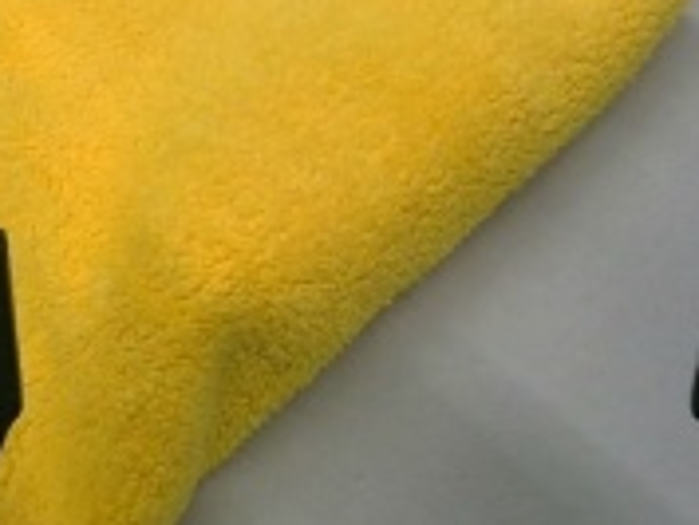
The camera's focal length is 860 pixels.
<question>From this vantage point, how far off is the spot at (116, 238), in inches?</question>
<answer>Around 5.3 inches.</answer>
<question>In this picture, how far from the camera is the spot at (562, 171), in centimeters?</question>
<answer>Around 16.2 centimeters.</answer>
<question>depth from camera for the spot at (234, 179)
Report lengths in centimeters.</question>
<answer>Around 13.8 centimeters.</answer>
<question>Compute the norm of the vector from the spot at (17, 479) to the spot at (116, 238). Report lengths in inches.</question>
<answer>Around 1.7 inches.</answer>
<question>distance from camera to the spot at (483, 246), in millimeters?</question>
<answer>Around 155 millimeters.</answer>
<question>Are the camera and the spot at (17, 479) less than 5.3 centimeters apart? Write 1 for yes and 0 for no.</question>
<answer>0</answer>
